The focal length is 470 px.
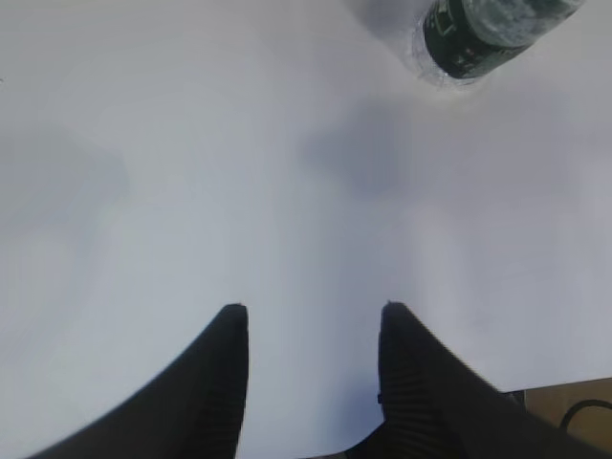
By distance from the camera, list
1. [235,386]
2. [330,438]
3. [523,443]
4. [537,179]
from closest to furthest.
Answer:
1. [523,443]
2. [235,386]
3. [330,438]
4. [537,179]

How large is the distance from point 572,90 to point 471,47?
125 millimetres

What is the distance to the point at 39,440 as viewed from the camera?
28.9 cm

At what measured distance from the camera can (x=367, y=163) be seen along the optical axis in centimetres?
31.9

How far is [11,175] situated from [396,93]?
25.1cm

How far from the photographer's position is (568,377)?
335 millimetres

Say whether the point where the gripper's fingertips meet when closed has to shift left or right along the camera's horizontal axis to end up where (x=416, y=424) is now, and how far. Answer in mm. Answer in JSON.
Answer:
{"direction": "right", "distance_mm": 18}

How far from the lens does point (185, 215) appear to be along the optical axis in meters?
0.30

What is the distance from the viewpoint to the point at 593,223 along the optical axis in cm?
34.0

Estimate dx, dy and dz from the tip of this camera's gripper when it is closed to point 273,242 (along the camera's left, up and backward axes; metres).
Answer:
(0.024, 0.013, -0.190)

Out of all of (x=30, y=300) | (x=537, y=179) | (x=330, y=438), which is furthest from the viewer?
(x=537, y=179)

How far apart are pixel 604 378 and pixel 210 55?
354mm

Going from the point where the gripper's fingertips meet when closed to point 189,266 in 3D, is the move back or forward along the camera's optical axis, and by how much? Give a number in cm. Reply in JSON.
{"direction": "forward", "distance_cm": 18.3}

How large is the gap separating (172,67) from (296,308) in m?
0.18

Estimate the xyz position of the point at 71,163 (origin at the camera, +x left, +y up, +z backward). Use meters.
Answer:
(0.146, 0.032, -0.295)

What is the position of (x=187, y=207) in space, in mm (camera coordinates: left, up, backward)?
(76, 4, -304)

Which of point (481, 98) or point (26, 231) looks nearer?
point (26, 231)

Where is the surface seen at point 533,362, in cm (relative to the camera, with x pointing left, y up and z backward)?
(-15.9, -10.4, -33.2)

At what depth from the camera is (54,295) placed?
0.960 feet

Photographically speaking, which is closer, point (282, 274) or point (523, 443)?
point (523, 443)

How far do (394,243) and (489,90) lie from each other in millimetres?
127

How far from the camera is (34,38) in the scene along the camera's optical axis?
0.962ft

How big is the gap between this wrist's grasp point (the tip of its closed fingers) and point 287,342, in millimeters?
197

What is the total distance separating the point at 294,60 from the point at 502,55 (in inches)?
5.05

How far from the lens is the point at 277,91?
1.024 feet

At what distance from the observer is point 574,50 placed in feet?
1.11

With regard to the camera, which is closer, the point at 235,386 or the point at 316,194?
the point at 235,386
